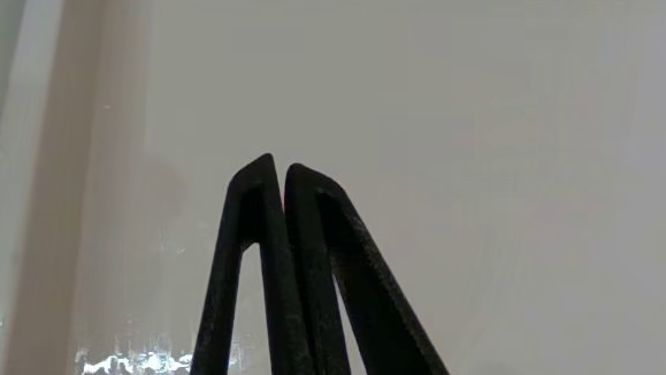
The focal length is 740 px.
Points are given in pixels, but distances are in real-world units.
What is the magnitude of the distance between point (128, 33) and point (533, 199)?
0.192 m

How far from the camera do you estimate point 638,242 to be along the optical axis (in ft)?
0.978

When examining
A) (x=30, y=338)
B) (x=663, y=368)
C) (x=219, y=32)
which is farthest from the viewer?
(x=219, y=32)

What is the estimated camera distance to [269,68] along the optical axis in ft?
1.093

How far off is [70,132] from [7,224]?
62mm

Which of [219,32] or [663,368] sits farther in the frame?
[219,32]

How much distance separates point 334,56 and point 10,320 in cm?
19.3

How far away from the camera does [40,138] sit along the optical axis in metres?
0.243

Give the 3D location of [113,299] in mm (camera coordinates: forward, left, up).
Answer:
(258, 79, -40)

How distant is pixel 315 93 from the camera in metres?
0.326

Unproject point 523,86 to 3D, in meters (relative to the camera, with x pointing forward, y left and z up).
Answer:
(0.341, -0.082, 0.044)

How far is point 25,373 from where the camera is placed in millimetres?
206

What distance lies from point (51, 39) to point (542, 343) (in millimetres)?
208

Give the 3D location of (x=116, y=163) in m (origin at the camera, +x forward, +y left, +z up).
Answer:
(0.293, 0.088, 0.010)

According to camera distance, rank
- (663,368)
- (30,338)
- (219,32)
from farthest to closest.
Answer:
(219,32)
(663,368)
(30,338)

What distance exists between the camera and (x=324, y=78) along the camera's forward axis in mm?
332

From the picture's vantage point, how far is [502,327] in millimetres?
269

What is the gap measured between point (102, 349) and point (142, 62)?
0.138m

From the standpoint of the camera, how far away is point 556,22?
368 mm

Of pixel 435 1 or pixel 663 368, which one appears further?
pixel 435 1

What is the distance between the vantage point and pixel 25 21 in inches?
10.54

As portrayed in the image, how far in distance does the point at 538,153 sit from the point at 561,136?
1.5cm

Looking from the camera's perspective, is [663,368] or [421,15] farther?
[421,15]
